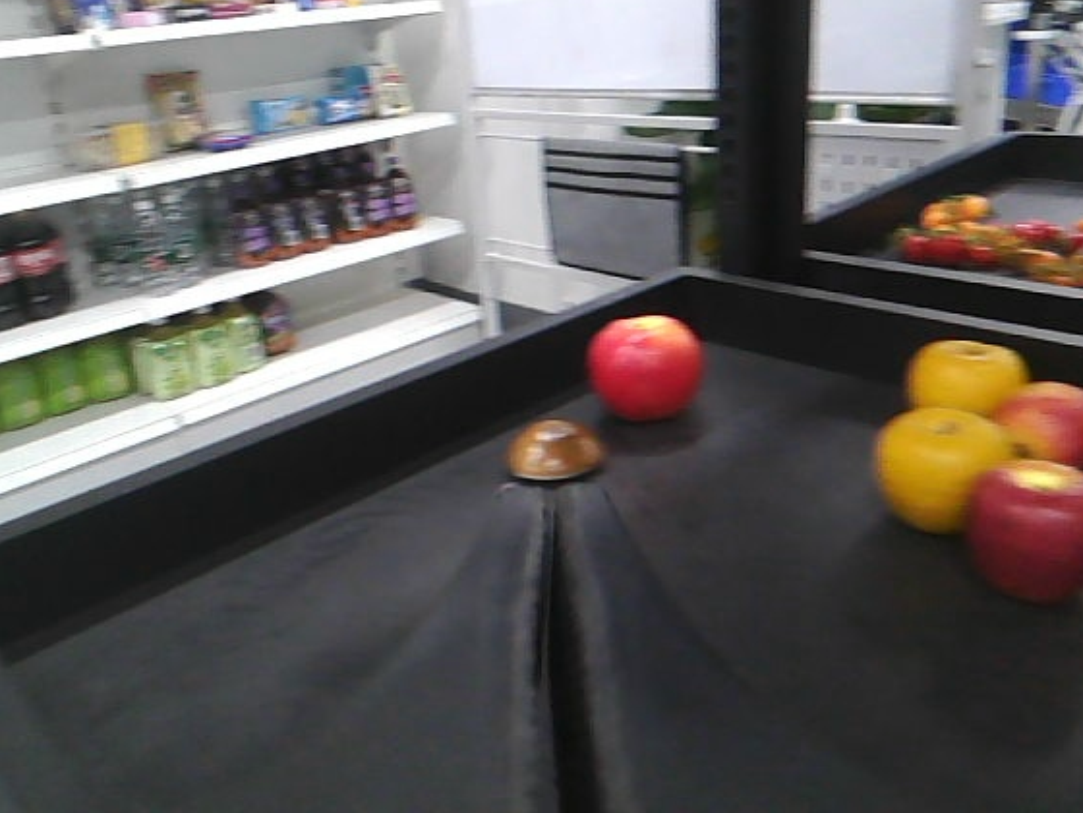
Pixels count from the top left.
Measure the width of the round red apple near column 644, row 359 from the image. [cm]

9.9 cm wide.

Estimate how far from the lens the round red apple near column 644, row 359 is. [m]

Its depth is about 0.804 m.

